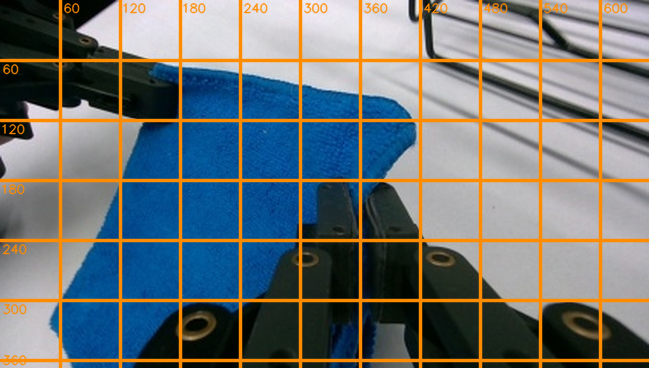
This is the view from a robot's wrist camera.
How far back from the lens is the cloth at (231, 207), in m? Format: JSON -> {"estimate_m": 0.145}
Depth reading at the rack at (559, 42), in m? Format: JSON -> {"estimate_m": 0.177}
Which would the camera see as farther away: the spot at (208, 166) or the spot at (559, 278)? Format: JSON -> {"estimate": "spot at (208, 166)"}
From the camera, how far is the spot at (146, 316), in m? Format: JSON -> {"estimate_m": 0.154}
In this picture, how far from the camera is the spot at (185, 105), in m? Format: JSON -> {"estimate_m": 0.165}
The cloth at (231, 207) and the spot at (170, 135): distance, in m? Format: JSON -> {"estimate_m": 0.057}
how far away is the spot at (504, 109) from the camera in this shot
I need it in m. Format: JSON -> {"estimate_m": 0.169}
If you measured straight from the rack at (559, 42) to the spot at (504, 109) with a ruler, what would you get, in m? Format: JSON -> {"estimate_m": 0.052}
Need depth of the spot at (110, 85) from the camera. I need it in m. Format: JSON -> {"estimate_m": 0.154}
